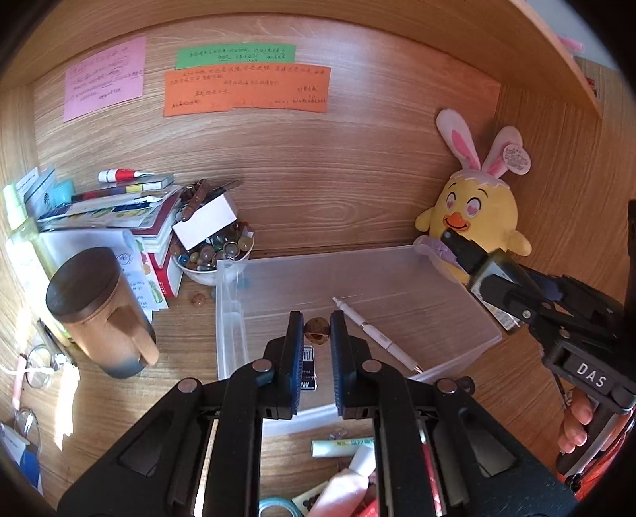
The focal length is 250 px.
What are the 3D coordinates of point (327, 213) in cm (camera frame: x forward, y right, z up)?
(37.1, 1.5, 6.6)

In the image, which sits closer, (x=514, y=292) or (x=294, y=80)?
(x=514, y=292)

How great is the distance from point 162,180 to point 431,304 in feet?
1.250

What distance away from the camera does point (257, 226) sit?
0.352 meters

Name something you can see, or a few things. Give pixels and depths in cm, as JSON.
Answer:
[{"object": "wooden desk", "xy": [179, 326], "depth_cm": 24.6}, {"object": "white pen", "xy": [374, 336], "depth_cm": 25.5}]

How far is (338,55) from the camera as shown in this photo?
8.95 inches

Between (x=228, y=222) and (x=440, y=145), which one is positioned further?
(x=440, y=145)

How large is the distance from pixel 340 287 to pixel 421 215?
22.0 centimetres

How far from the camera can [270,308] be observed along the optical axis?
285 millimetres

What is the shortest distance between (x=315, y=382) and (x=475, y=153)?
39.2 centimetres

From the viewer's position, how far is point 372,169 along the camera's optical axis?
1.124 ft

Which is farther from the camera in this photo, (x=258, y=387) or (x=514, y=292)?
(x=514, y=292)

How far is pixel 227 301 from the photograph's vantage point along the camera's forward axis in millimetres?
212

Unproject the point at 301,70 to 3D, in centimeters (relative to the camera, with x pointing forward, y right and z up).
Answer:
(23.3, -2.0, 22.8)

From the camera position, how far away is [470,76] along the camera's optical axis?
258 mm

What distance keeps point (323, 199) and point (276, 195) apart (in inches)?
2.73

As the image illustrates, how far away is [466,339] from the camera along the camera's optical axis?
0.795 ft

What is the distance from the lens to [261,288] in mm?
264
